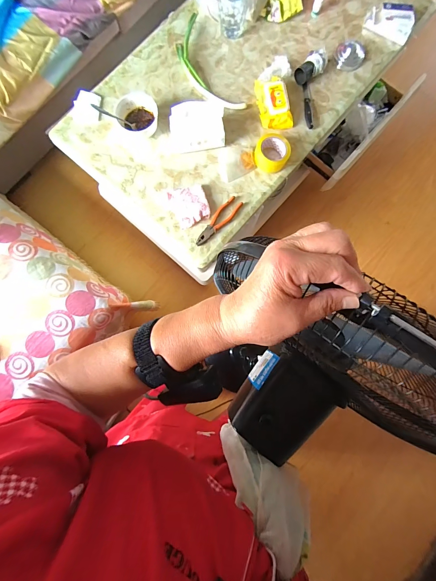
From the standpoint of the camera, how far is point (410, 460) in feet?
3.824

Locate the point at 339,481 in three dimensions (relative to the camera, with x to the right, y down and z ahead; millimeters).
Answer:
(532, 837, 1194)

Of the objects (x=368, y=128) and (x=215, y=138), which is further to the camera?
(x=368, y=128)

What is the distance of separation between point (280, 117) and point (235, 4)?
15.28 inches

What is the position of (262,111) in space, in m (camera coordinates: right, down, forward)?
(0.143, -0.580, 0.881)

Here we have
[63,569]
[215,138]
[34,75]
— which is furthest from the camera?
[34,75]

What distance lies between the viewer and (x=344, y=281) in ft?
0.684

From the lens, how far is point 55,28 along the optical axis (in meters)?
1.046

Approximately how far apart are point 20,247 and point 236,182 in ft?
2.438

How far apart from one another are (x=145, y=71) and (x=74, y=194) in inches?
25.91

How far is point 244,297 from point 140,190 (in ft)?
2.516

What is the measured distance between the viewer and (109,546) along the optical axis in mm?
177

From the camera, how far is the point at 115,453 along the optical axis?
0.254 meters

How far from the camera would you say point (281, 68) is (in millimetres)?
909

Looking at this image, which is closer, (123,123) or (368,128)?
(123,123)

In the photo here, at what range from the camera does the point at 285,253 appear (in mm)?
203

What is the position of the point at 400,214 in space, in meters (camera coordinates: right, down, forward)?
(0.889, -0.372, 1.328)

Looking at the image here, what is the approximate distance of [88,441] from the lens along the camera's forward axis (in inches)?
10.15

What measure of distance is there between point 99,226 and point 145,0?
984 millimetres

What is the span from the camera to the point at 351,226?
1314 millimetres

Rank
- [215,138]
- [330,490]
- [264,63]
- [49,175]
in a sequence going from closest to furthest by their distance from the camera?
[215,138]
[264,63]
[330,490]
[49,175]

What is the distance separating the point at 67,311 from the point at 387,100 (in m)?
1.565
